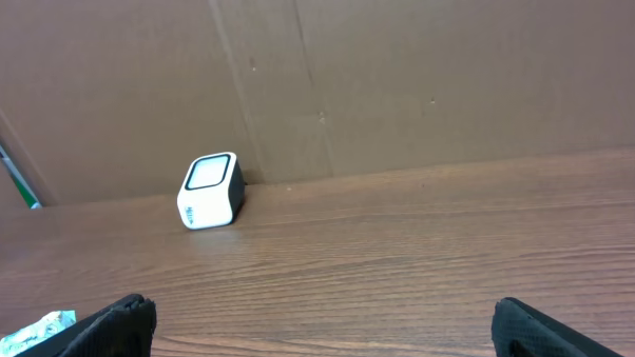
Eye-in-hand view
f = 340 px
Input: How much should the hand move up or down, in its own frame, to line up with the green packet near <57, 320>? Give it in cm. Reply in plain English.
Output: In the gripper's own frame, the vertical correction needed to align with the green packet near <57, 320> is 21.7 centimeters down.
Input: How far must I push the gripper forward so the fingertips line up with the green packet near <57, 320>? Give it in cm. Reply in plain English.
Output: Along where the gripper points, the separation between its tips and the green packet near <57, 320> is 20.5 centimeters.
